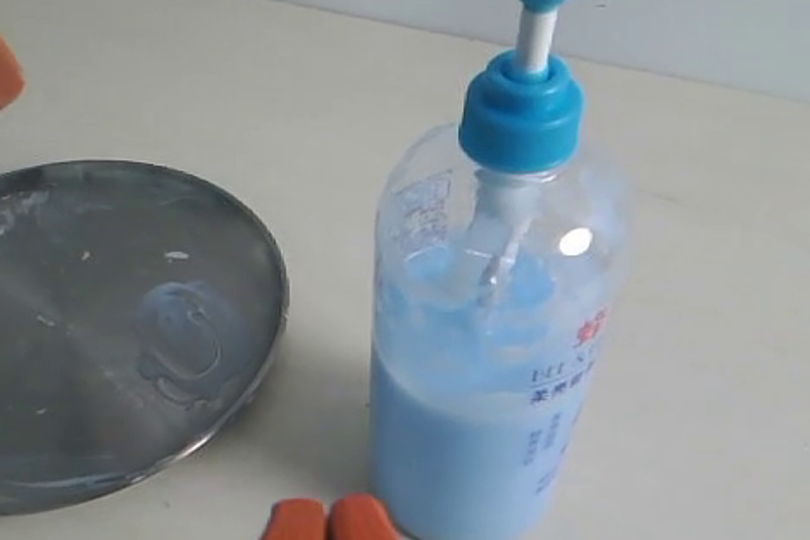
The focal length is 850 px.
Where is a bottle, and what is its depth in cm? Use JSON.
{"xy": [492, 361], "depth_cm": 28.5}
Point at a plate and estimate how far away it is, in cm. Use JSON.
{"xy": [26, 335], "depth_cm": 47.5}
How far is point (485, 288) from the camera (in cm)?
27.1
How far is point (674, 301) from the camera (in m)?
0.483
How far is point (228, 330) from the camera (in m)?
0.471
